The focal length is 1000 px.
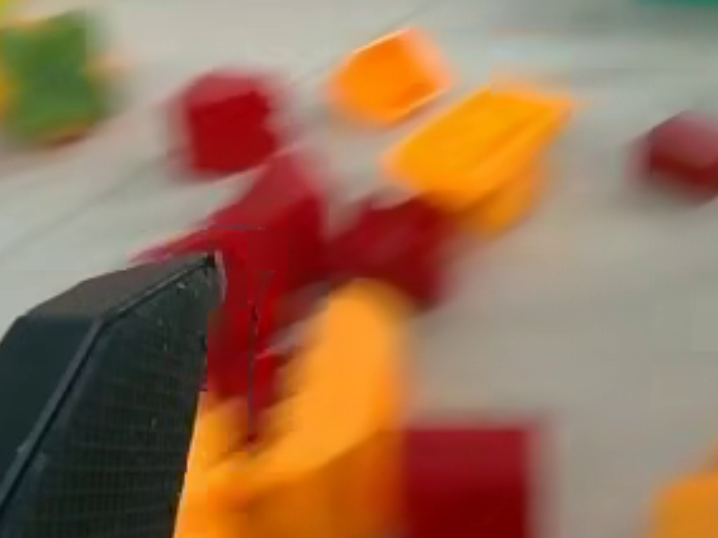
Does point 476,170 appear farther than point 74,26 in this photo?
No

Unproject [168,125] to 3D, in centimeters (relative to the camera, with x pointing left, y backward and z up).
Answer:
(7.5, -41.1, 5.8)

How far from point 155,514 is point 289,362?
0.15m

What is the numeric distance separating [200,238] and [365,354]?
75 mm

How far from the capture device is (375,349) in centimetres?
22.0

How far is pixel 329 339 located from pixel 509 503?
0.06 m

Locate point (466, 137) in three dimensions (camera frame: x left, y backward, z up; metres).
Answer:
(-0.034, -0.311, 0.041)

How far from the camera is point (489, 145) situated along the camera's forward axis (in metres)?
0.31

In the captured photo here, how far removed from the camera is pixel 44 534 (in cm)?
6.6

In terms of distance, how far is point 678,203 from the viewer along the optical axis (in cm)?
32.2

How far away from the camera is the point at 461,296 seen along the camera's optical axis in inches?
11.35

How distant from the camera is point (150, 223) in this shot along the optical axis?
344 mm

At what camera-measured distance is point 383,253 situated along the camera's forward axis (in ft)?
0.89

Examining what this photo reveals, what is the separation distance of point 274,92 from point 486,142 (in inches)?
3.69

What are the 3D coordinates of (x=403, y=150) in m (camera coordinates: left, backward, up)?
(-0.014, -0.307, 0.036)

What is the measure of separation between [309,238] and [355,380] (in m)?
0.08

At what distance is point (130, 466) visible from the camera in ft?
0.26

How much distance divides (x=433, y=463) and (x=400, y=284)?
0.09 m

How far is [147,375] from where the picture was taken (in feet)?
0.28
